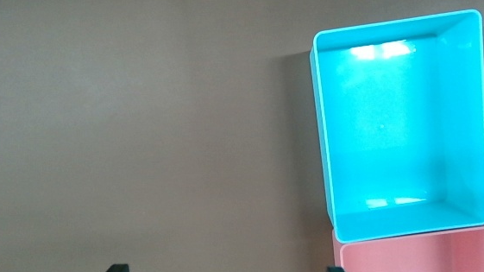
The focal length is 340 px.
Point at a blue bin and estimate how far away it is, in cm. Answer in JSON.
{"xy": [399, 84], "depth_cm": 56.9}
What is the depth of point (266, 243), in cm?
61.0
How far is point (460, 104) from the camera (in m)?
0.524
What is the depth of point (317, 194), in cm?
59.6
